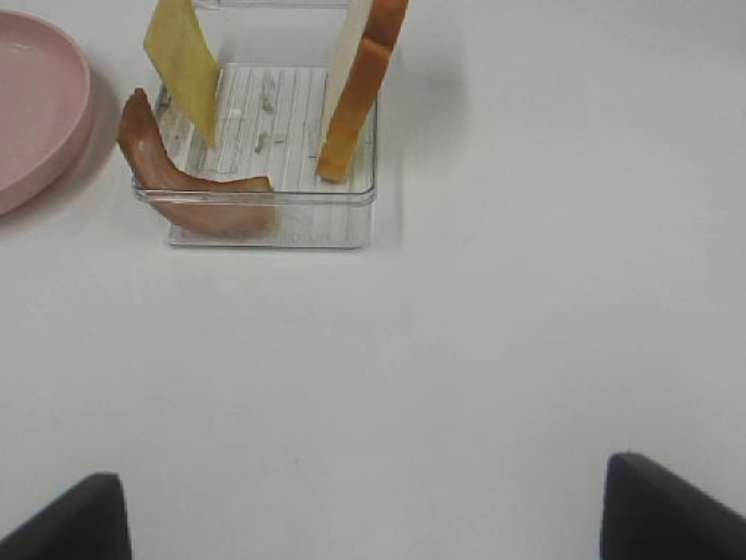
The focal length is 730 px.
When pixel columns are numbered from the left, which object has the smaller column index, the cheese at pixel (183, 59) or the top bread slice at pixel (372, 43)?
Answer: the cheese
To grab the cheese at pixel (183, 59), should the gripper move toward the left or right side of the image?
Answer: left
